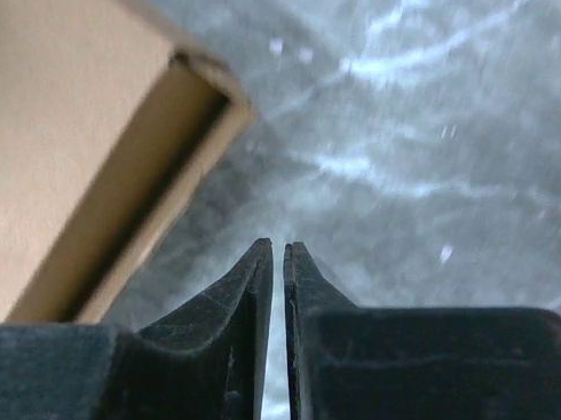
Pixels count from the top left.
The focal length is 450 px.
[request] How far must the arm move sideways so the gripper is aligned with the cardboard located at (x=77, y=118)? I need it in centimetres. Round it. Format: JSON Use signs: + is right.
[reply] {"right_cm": -5}
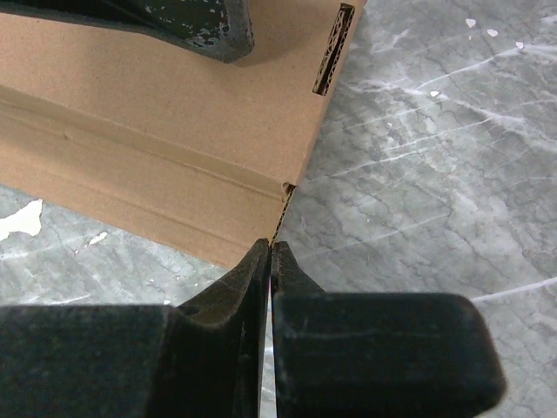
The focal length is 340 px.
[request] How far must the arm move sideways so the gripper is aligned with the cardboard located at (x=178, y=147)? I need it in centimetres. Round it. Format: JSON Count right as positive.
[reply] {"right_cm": -3}
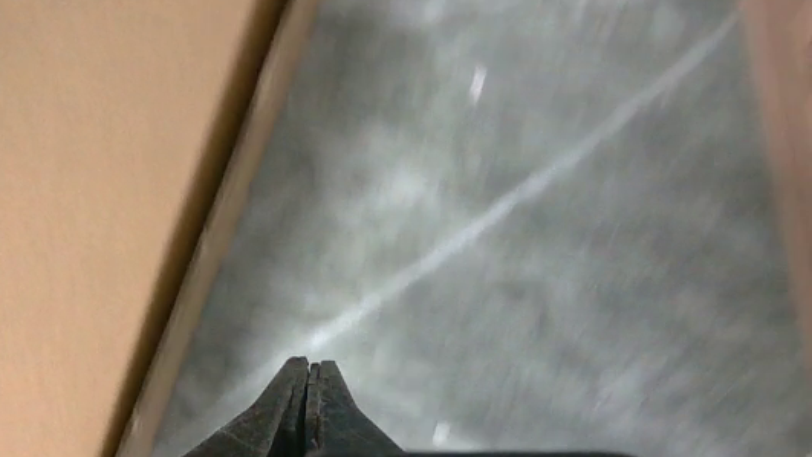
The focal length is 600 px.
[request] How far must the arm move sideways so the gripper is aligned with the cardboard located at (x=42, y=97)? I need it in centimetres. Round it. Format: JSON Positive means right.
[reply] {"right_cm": -6}
